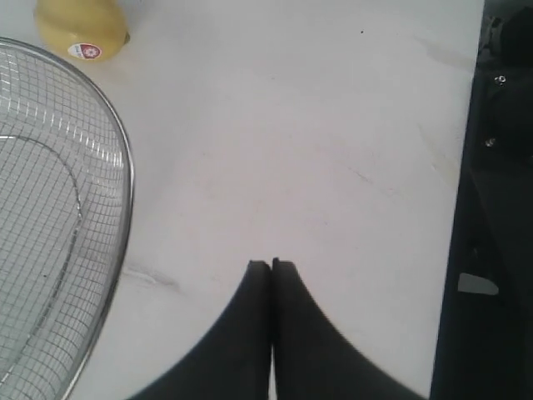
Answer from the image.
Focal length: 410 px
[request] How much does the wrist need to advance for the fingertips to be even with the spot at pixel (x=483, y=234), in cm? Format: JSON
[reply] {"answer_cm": 21.8}
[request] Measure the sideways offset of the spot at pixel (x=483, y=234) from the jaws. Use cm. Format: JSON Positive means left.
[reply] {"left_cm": -18.6}
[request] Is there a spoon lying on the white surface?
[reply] No, there isn't.
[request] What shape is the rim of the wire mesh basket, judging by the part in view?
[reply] Round and curved
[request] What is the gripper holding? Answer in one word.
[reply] Nothing
